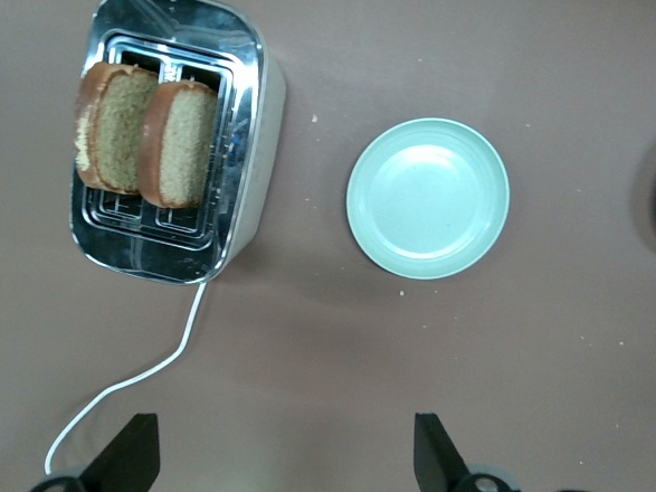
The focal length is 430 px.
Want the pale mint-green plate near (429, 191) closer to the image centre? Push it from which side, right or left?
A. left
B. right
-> B. right
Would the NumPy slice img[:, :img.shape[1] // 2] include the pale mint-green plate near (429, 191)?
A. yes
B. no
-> B. no
